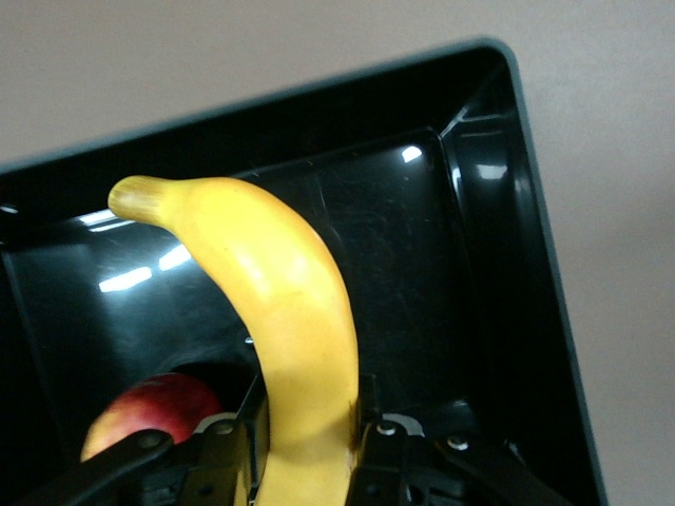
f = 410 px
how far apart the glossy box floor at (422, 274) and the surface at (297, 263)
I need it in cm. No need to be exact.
Approximately 15 cm.
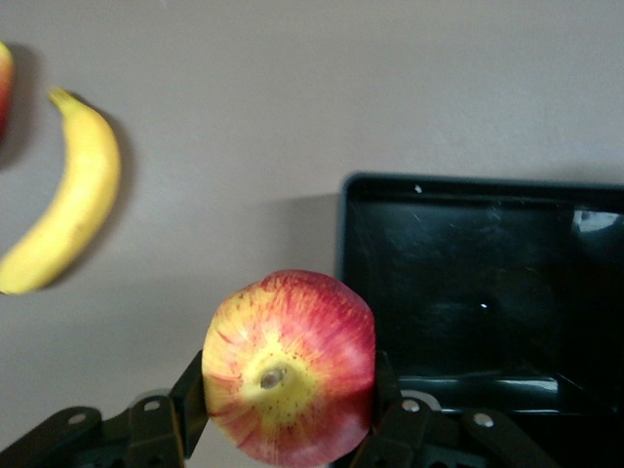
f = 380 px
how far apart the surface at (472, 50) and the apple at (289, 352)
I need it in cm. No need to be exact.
Approximately 35 cm.
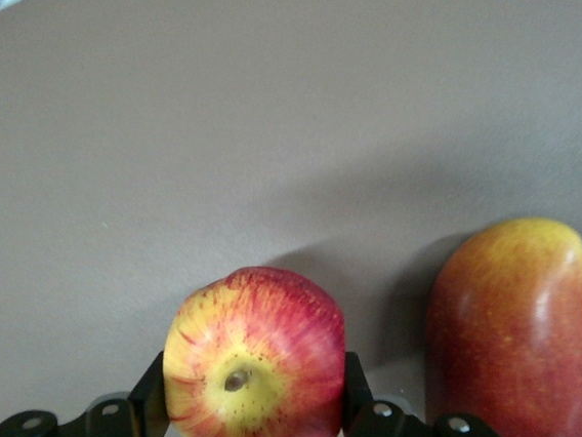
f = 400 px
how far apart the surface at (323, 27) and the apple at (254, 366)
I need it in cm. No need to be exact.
Approximately 18 cm.
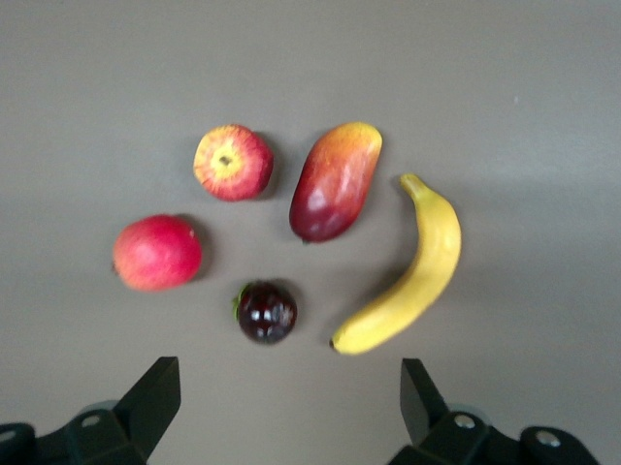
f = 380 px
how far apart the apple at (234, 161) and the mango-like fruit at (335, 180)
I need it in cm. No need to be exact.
Approximately 9 cm.
